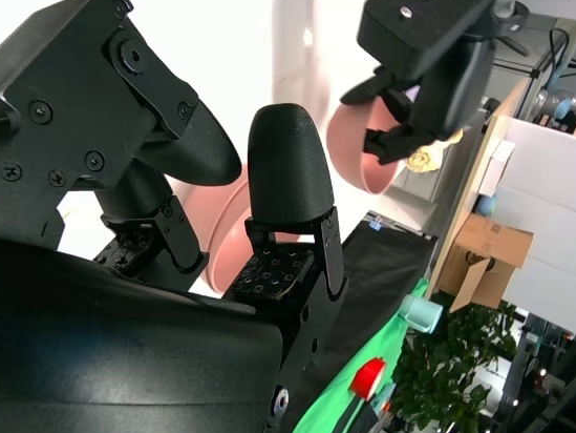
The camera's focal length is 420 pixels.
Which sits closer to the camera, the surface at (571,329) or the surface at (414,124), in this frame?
The surface at (414,124), I think.
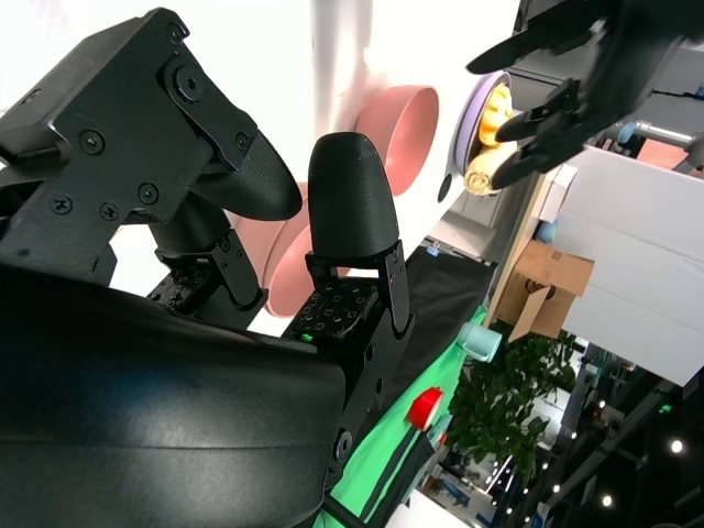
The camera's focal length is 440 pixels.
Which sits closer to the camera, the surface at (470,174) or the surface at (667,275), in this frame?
The surface at (470,174), I think.
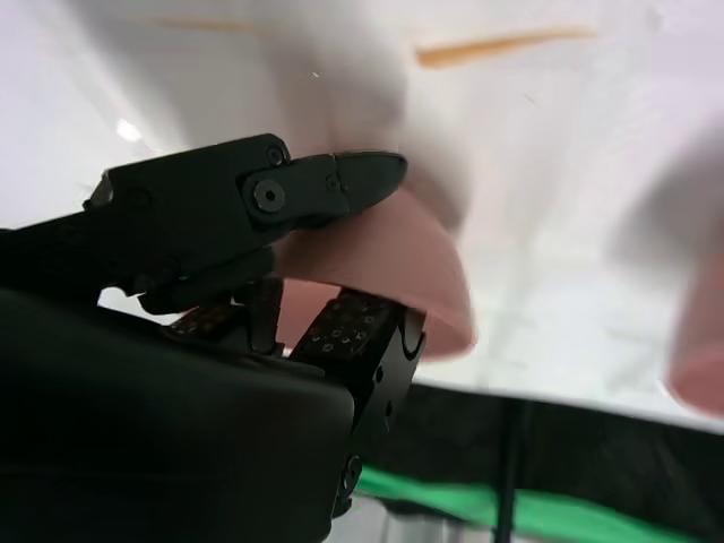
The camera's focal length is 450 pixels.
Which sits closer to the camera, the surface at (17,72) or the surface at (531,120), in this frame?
The surface at (531,120), I think.
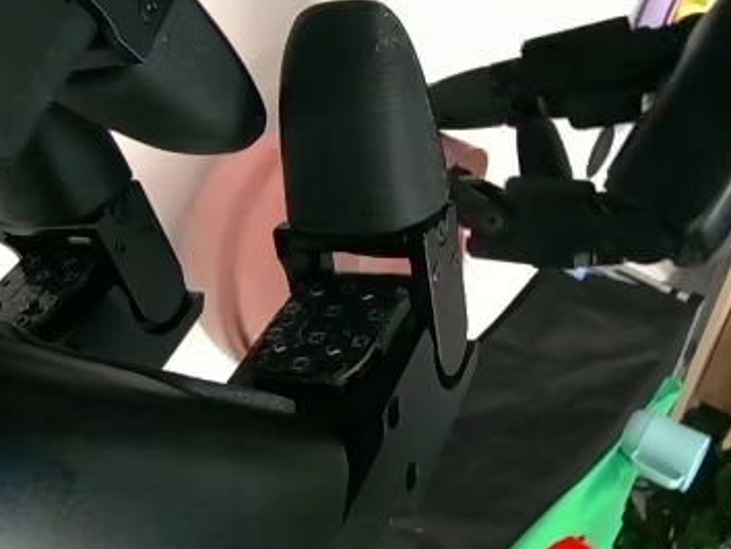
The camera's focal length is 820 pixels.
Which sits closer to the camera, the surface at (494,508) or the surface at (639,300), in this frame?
The surface at (494,508), I think.
